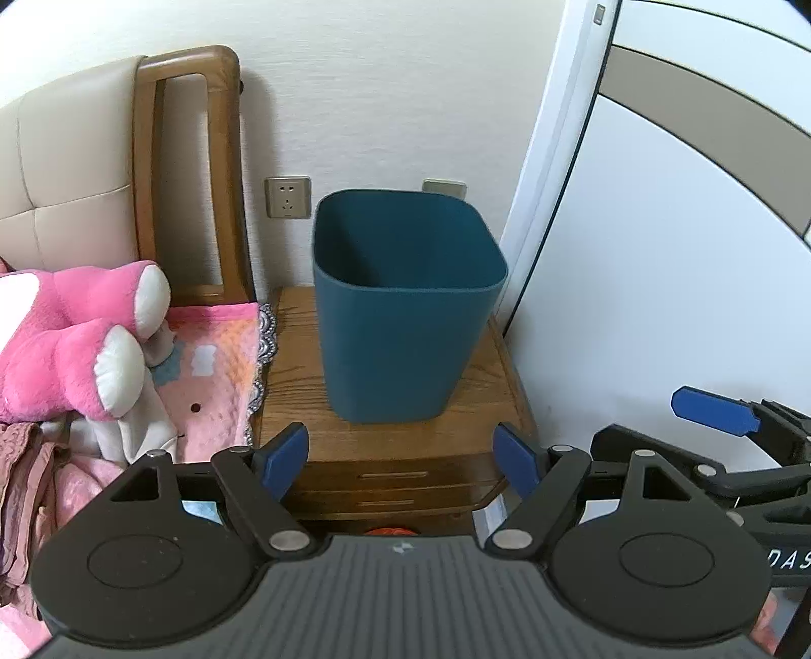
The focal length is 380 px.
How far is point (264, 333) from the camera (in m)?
0.64
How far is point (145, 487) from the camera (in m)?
0.07
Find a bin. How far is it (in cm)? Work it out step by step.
Location: (409, 270)
Opposite edges: (410, 191), (410, 420)
Apparent size = 420 - 191 = 229 px
Actual size ≈ 32.9 cm
Depth = focal length × actual size / apparent size = 380 × 32.9 / 229 = 54.6 cm
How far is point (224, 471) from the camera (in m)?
0.08
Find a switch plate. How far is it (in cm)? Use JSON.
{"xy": [288, 197], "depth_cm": 61.8}
